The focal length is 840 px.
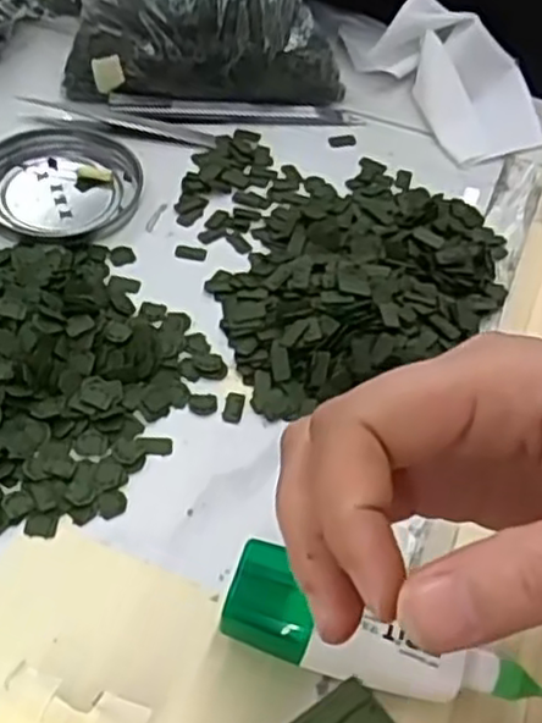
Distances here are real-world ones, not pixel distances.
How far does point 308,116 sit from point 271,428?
0.207m

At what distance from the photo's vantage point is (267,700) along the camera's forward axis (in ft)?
0.858

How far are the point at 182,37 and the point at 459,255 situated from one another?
178 mm

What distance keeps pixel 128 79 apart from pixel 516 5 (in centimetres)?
22.1

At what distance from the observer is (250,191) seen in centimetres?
42.2

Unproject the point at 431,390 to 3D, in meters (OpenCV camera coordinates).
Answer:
(0.034, 0.007, 0.186)

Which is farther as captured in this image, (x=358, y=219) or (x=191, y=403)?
(x=358, y=219)

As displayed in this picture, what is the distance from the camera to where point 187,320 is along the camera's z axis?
1.192ft

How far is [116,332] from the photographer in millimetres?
343

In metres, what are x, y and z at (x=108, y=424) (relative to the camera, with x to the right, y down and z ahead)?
(-0.063, 0.025, 0.318)

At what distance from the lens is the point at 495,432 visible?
0.623 ft

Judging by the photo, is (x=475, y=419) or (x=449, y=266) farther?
(x=449, y=266)

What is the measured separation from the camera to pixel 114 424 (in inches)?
12.55

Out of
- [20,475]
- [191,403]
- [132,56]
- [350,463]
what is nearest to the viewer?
[350,463]

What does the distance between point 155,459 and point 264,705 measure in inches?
3.89

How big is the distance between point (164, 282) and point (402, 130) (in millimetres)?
175

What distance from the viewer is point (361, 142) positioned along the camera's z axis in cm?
45.9

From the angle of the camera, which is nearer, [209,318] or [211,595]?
[211,595]

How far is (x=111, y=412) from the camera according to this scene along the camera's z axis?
0.322 metres

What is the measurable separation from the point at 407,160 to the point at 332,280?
0.118 m

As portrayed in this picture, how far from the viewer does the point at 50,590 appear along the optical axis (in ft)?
0.908

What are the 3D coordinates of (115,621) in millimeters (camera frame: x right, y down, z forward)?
(-52, 87, 273)

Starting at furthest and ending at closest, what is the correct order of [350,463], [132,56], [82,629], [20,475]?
[132,56], [20,475], [82,629], [350,463]
